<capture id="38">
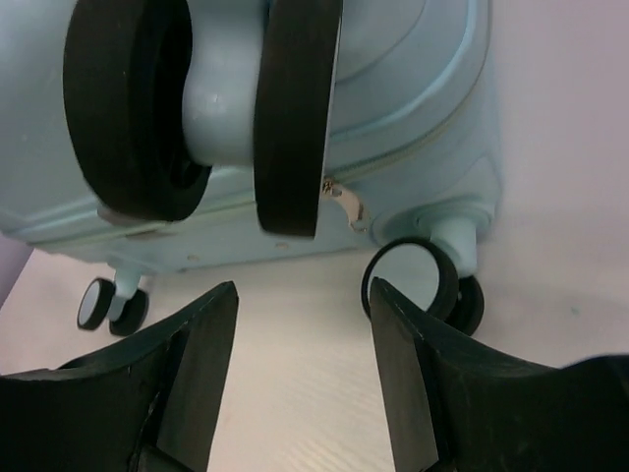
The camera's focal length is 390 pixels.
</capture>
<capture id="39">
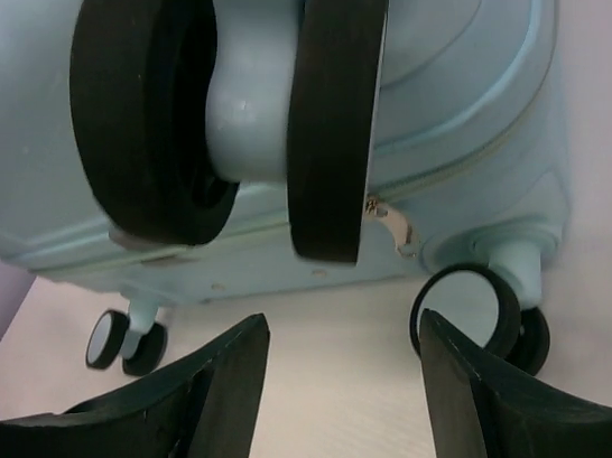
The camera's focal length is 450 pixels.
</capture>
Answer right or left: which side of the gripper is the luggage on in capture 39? right
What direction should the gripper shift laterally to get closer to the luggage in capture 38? right
